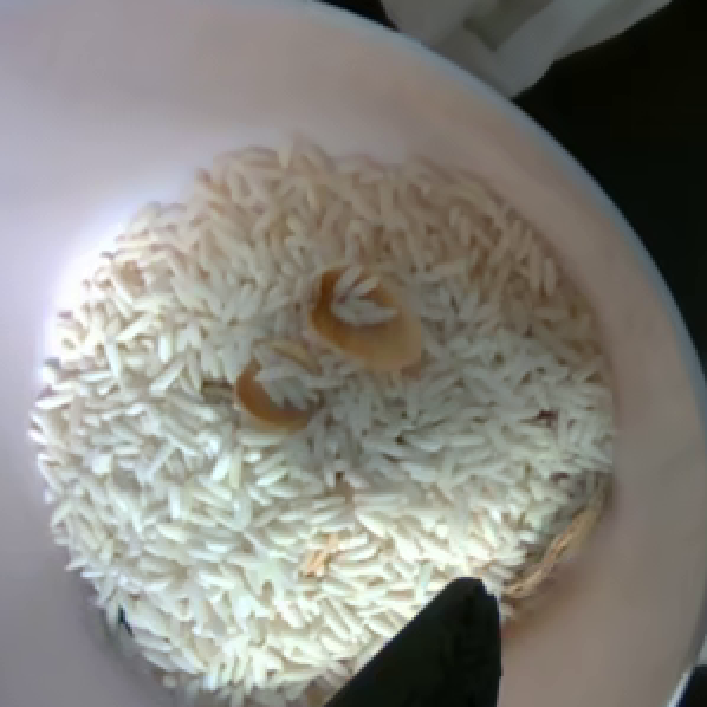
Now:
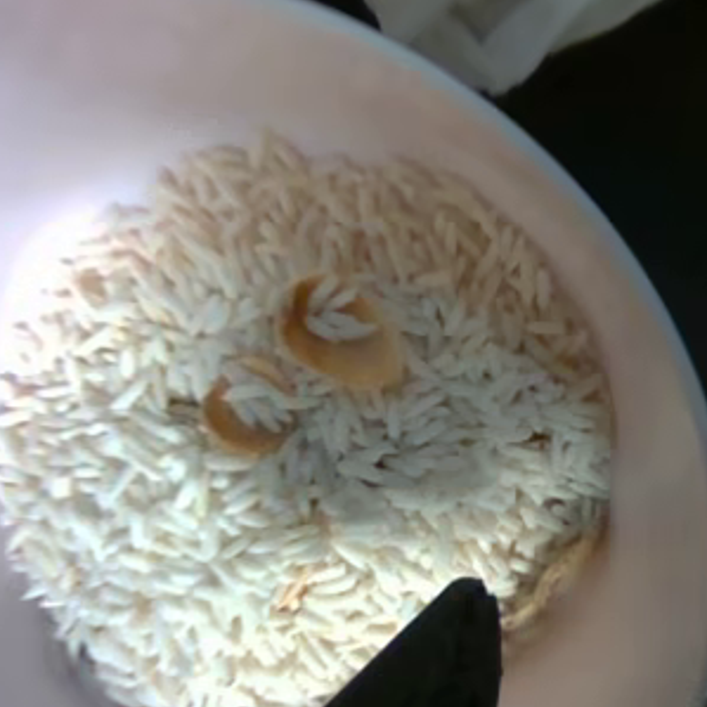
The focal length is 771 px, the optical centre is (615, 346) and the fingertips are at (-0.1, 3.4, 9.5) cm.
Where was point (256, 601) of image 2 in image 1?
[286, 566]
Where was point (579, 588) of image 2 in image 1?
[584, 555]
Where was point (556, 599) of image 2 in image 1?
[562, 566]
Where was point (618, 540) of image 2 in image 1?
[620, 510]
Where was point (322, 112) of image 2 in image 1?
[350, 113]
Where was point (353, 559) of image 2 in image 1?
[375, 528]
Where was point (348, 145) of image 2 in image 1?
[370, 145]
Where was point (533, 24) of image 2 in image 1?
[541, 34]
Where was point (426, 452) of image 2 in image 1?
[442, 429]
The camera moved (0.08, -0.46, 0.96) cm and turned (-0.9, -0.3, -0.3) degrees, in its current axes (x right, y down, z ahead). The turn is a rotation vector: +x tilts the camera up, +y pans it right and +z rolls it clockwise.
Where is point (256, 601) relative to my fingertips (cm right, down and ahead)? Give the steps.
Match in image 1: (286, 566)
Lens distortion: small
Corrected for the turn = (286, 566) rotated by (0.9, 0.3, 0.3) degrees = (291, 551)
Disparity in y = 551 − 601 = -50 px
Pixels from centre = 551 − 346 = 205 px
Depth = (focal length × move down − pixels from centre × move ahead) / disparity = (771 × (-0.46) − 205 × 0.96) / (-50) = (-354.66 − 196.8) / (-50) = -551.46 / (-50) = 11.0 cm
Right of the camera = (x − centre x) × depth / focal length = (256 − 615) × 11.0 / 771 = -5.1 cm
Down from the camera = (y − centre y) × depth / focal length = (601 − 346) × 11.0 / 771 = 3.6 cm
From the fingertips = (right, down, depth) − fingertips = (-5.1, 3.6, 11.0) − (-0.1, 3.4, 9.5) = (-5.0, 0.2, 1.5) cm
Between the fingers? no
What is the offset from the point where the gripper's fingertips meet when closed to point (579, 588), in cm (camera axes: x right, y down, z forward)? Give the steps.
Match in image 1: (584, 555)
Lens distortion: small
Corrected for the turn = (584, 555) rotated by (0.9, 0.3, 0.3) degrees = (587, 542)
Disparity in y = 542 − 588 = -46 px
Pixels from centre = 542 − 346 = 196 px
Depth = (focal length × move down − pixels from centre × move ahead) / disparity = (771 × (-0.46) − 196 × 0.96) / (-46) = (-354.66 − 188.16) / (-46) = -542.82 / (-46) = 11.8 cm
Right of the camera = (x − centre x) × depth / focal length = (579 − 615) × 11.8 / 771 = -0.6 cm
Down from the camera = (y − centre y) × depth / focal length = (588 − 346) × 11.8 / 771 = 3.7 cm
From the fingertips = (right, down, depth) − fingertips = (-0.6, 3.7, 11.8) − (-0.1, 3.4, 9.5) = (-0.5, 0.3, 2.3) cm
Between the fingers? no
